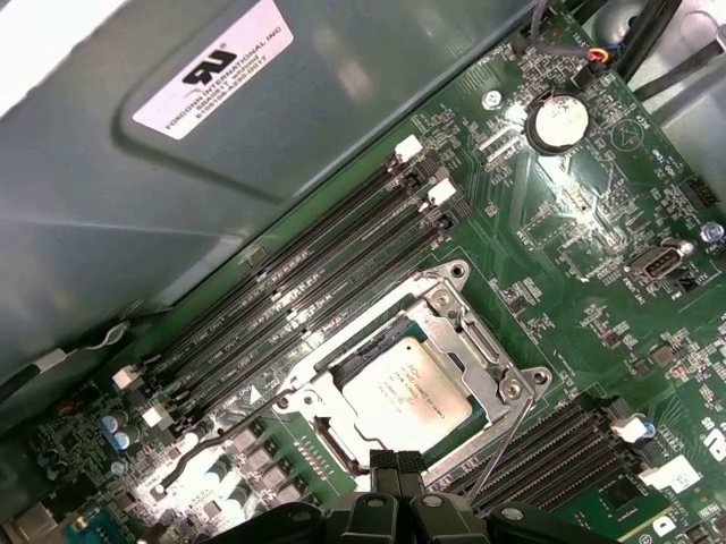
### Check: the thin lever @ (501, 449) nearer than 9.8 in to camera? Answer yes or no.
yes

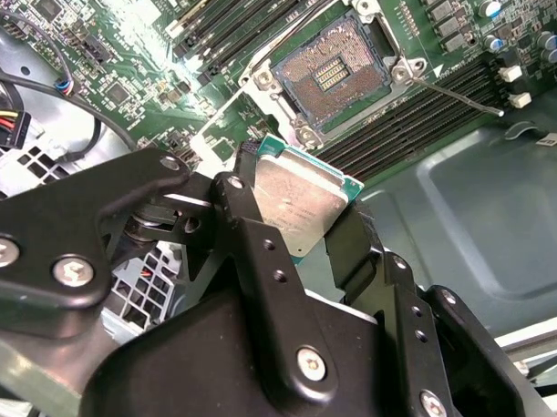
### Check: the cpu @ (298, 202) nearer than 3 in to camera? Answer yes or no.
no

